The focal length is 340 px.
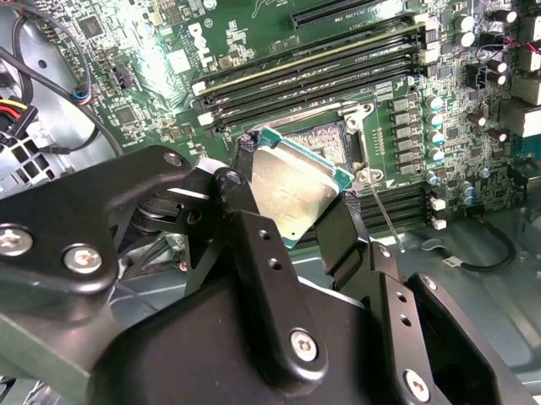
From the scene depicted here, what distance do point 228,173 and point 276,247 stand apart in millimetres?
43

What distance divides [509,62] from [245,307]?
245mm

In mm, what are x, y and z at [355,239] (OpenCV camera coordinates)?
(32, 14, 123)

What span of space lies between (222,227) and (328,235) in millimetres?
57

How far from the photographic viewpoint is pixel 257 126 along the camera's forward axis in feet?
0.80

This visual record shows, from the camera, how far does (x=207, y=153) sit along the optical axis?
0.26 m

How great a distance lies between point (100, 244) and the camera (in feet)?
0.22

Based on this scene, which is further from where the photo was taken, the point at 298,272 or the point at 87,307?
the point at 298,272

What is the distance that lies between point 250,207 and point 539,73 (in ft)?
0.70

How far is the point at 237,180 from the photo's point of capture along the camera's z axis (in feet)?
0.39

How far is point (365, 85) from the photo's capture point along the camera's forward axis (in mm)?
227

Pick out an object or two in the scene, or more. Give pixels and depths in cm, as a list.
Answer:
- thin rod [385,216]: 28.4 cm

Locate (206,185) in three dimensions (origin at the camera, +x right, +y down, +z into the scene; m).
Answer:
(-0.022, -0.006, 0.118)

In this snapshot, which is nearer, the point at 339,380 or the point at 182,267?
the point at 339,380

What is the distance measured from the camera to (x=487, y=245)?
25.7 centimetres

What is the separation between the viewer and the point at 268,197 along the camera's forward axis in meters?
0.15

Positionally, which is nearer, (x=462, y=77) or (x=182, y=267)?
(x=462, y=77)

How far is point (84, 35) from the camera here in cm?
21.6
